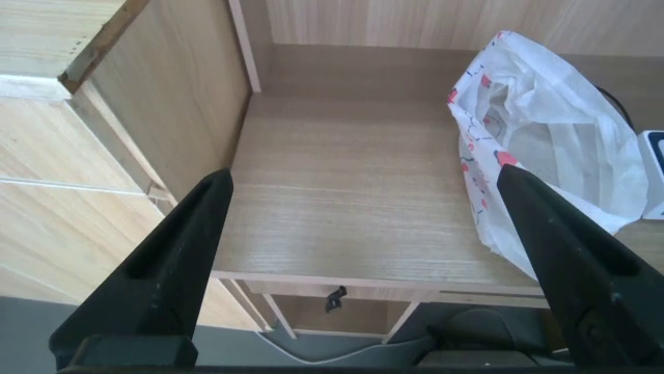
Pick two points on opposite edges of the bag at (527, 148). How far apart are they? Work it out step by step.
Physical size ≈ 24.0 cm
Endpoints: (465, 184), (609, 102)
Size in the image = √((609 − 465)² + (184 − 102)²) = 166 px
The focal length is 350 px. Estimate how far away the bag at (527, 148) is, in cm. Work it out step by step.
Distance = focal length × physical size / size in the image = 350 × 24.0 / 166 = 50.6 cm
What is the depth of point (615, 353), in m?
0.07
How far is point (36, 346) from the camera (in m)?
1.07
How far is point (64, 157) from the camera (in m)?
0.32
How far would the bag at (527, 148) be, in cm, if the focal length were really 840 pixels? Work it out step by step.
Distance = focal length × physical size / size in the image = 840 × 24.0 / 166 = 121.4 cm
